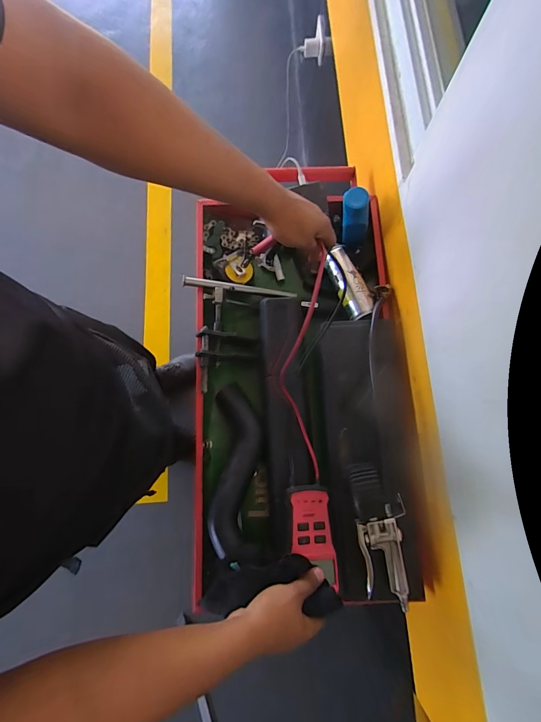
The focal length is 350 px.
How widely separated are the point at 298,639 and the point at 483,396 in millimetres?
463

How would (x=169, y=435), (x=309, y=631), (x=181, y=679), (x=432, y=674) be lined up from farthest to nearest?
(x=169, y=435), (x=432, y=674), (x=309, y=631), (x=181, y=679)

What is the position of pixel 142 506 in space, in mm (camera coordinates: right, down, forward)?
(-415, 471, 1143)

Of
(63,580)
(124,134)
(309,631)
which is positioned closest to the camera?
(124,134)

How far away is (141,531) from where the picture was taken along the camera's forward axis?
1046mm

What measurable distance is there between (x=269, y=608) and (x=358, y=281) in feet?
1.638

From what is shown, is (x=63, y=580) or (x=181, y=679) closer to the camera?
(x=181, y=679)

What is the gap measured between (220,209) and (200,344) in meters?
0.285

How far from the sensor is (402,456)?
52.4 cm

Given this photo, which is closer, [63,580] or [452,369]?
[452,369]

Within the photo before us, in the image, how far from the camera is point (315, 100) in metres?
1.524

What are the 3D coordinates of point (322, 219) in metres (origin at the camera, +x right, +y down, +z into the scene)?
(0.071, -0.192, 0.480)

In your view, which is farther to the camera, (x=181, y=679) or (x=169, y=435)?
(x=169, y=435)

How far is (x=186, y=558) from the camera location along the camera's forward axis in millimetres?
941

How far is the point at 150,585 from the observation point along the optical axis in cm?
89.2

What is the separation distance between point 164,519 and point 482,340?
3.153 feet

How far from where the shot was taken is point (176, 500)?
1099 mm

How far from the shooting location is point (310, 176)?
698 mm

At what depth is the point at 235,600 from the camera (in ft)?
1.544

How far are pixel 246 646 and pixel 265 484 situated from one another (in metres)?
0.257

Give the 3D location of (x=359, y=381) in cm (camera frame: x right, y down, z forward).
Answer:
(14.8, 3.4, 58.3)

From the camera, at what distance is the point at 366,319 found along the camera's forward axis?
0.602 meters

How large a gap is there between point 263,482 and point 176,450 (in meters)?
0.640
